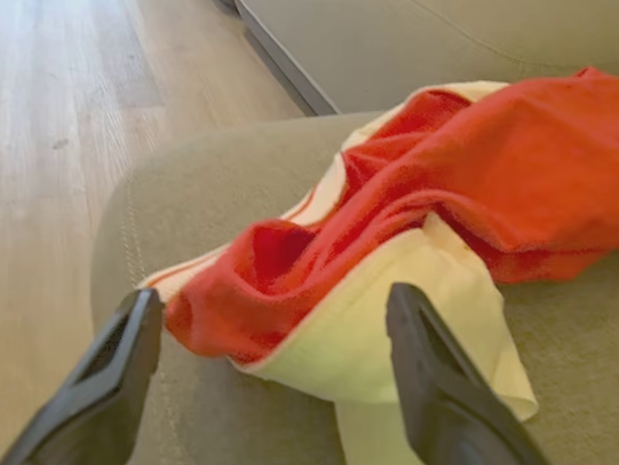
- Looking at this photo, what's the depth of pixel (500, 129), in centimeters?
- approx. 25.1cm
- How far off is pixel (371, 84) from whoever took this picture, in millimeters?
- approx. 873mm
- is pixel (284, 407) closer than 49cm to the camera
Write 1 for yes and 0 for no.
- 1
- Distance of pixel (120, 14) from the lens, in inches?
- approx. 64.8in
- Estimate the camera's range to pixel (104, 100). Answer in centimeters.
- approx. 120.9cm
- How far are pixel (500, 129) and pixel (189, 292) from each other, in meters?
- approx. 0.155m
